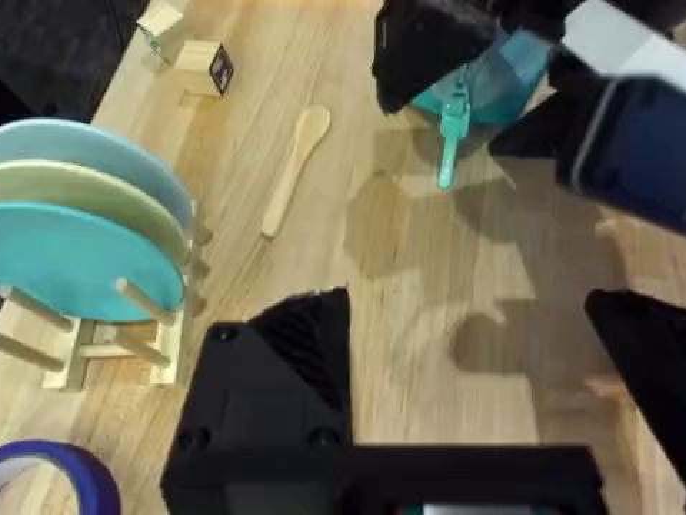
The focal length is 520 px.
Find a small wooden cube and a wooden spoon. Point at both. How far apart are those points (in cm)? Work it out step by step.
Small wooden cube: at (202, 65), depth ≈ 39.2 cm
Wooden spoon: at (292, 170), depth ≈ 37.1 cm
Offset across the image ≈ 10.9 cm
Depth offset = 39.2 - 37.1 = 2.1 cm
Straight-line distance = sqrt(offset across the image^2 + depth offset^2) = sqrt(10.9^2 + 2.1^2) = 11.1 cm
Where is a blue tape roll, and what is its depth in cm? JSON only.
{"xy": [20, 479], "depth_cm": 30.7}
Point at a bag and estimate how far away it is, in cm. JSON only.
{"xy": [506, 77], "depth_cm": 32.7}
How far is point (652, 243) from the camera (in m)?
0.317
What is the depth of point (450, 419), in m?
0.289
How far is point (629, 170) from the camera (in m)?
0.115
